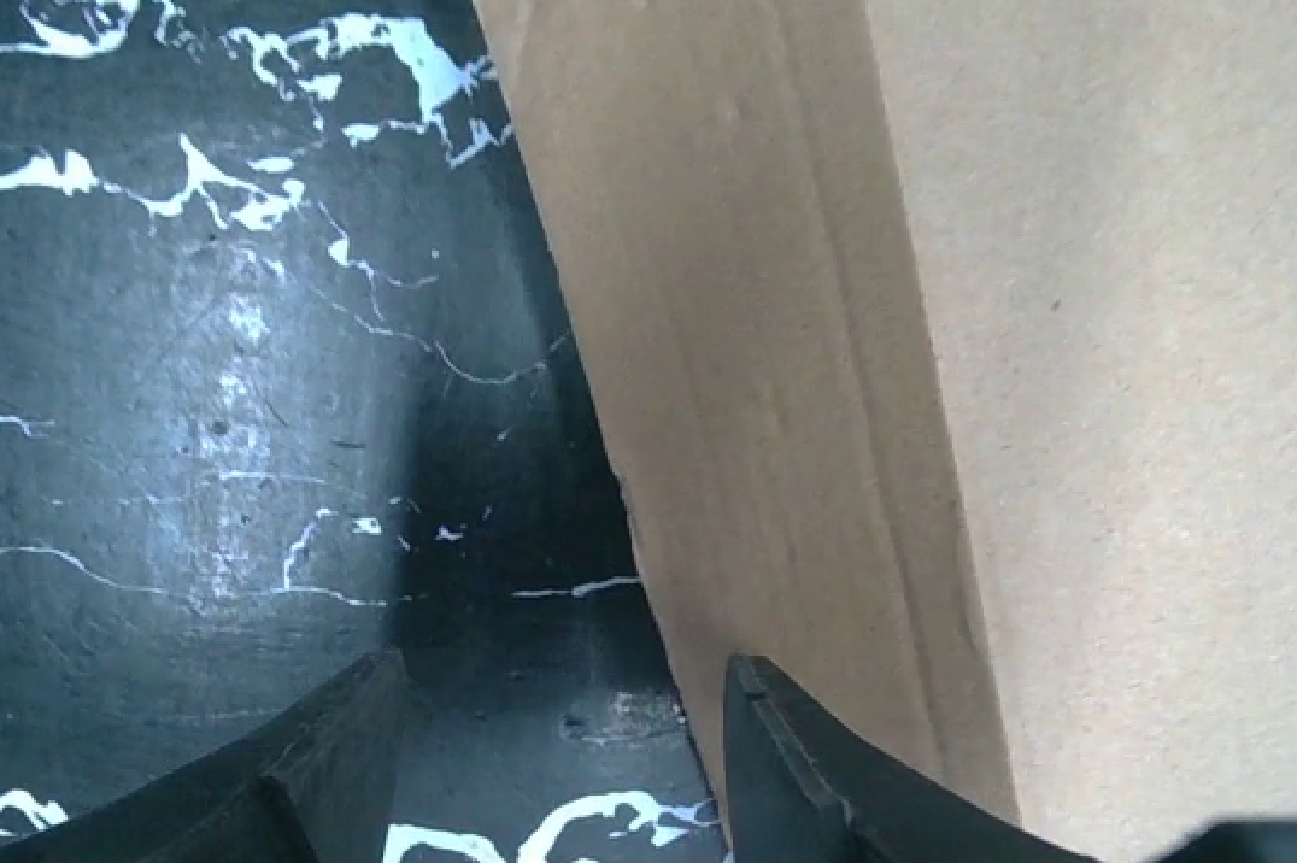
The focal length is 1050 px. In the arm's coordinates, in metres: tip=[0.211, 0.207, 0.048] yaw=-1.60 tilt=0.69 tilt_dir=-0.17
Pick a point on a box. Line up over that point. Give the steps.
Box: at (1081, 280)
Going straight down, the gripper lands at: (541, 614)
Error right in the picture ≈ 0.074 m
Error up in the picture ≈ 0.054 m
Picture right, in the arm's axes = (cos(yaw), sin(yaw)) = (cos(-1.60), sin(-1.60)) = (-0.029, -1.000)
Picture up, in the arm's axes = (-sin(yaw), cos(yaw)) = (1.000, -0.029)
Move = error right × picture right + error up × picture up = 0.074 × (-0.029, -1.000) + 0.054 × (1.000, -0.029) = (0.052, -0.076) m
Target = tip + move = (0.211, 0.207) + (0.052, -0.076) = (0.263, 0.131) m
Distance to move = √(0.052² + (-0.076)²) = 0.092 m
Lined up before the move (within 0.02 m)? 0.092 ≥ 0.02, so no
